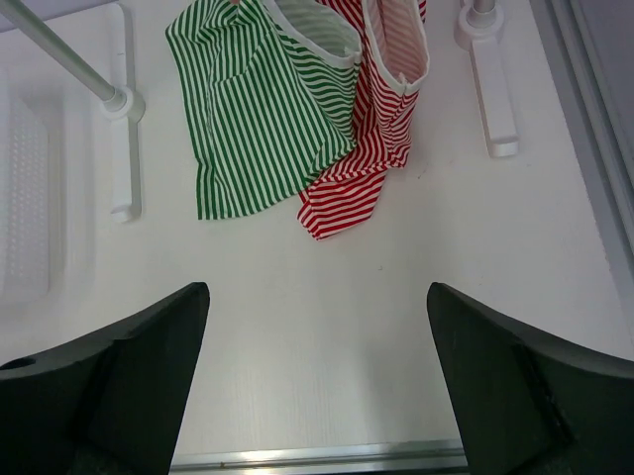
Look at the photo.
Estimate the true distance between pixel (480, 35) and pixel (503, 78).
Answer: Roughly 6.4cm.
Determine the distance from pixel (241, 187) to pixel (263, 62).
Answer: Straight line: 17.7cm.
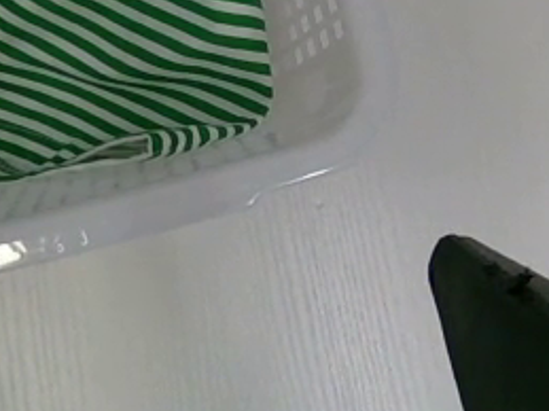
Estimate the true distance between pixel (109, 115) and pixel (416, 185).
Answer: Roughly 15.3cm.
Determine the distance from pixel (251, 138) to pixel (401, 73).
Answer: Straight line: 11.0cm.
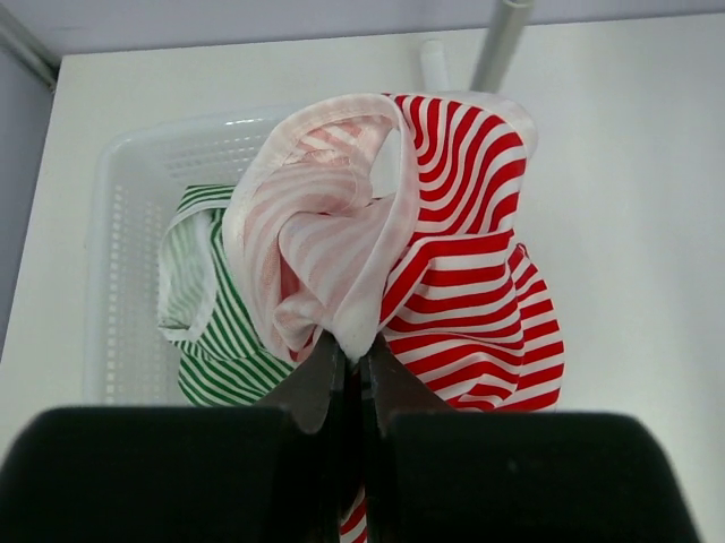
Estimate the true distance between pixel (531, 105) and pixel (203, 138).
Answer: Roughly 38.9cm.
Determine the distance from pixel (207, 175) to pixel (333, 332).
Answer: Straight line: 42.9cm.
